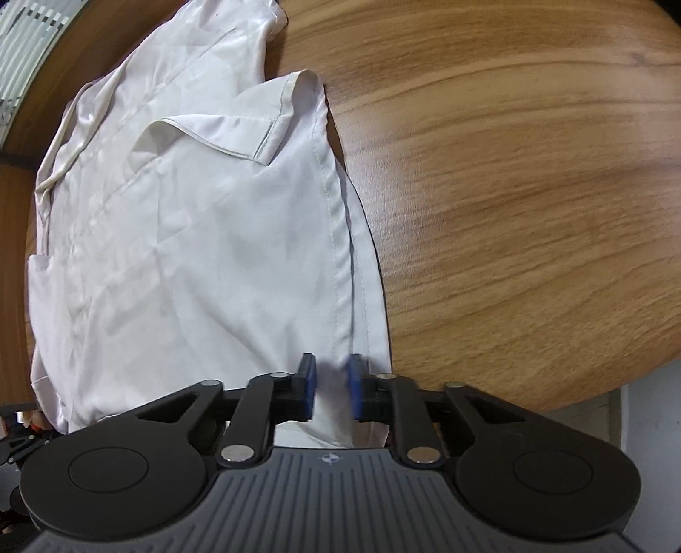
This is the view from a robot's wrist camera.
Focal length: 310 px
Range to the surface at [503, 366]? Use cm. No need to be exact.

About 15 cm.

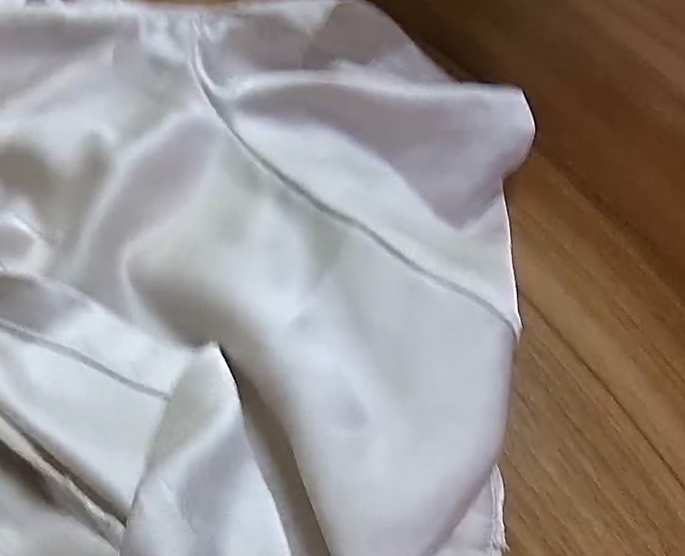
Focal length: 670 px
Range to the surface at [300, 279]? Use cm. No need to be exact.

About 24 cm.

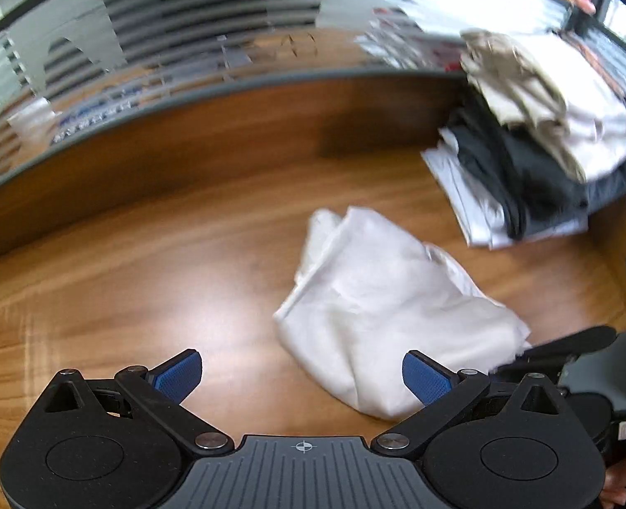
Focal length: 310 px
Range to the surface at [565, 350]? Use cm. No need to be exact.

About 15 cm.

